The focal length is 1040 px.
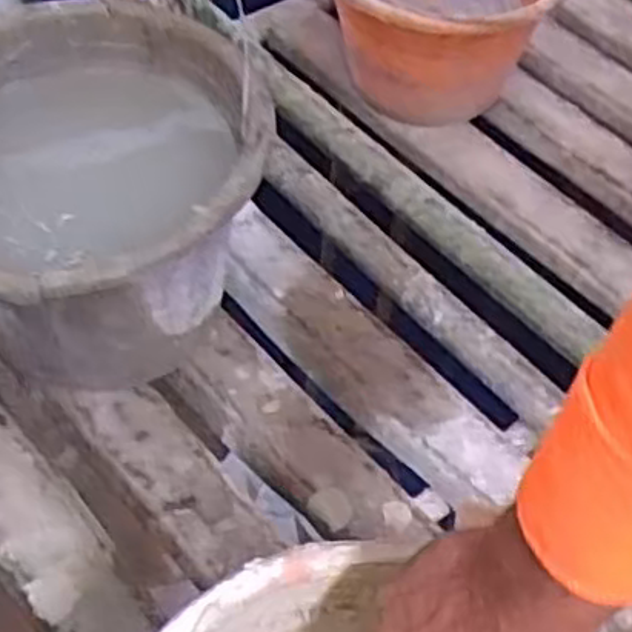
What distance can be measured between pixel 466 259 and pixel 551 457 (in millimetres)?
598

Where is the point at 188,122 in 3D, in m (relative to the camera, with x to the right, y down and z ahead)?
(-0.099, -0.150, 0.824)

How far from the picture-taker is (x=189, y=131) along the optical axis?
81.1cm

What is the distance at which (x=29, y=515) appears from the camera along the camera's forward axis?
75.5cm

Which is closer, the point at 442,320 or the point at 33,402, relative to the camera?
the point at 33,402

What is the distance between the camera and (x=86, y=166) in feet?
2.622

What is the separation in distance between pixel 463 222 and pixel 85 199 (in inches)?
14.31

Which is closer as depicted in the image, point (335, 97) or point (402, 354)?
point (402, 354)

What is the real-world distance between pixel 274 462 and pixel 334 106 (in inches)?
18.36

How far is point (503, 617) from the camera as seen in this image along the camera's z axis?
417 mm

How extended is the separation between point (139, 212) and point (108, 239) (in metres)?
0.034

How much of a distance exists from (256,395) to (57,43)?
326 millimetres

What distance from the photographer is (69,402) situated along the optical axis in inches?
32.77

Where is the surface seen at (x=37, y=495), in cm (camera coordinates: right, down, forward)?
(-20.7, 13.4, 76.8)

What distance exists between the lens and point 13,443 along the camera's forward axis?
0.803 m

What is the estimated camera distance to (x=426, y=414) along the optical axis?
849 millimetres

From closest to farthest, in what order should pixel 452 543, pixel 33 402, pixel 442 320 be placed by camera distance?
1. pixel 452 543
2. pixel 33 402
3. pixel 442 320

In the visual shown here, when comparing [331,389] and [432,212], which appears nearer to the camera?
[331,389]

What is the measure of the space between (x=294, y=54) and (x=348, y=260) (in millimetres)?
309

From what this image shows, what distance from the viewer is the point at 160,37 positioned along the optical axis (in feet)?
2.836

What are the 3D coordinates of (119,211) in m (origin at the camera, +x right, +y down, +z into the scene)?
(-0.156, -0.082, 0.834)

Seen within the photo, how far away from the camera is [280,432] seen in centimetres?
81.5

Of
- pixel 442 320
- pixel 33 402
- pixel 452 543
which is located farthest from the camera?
pixel 442 320
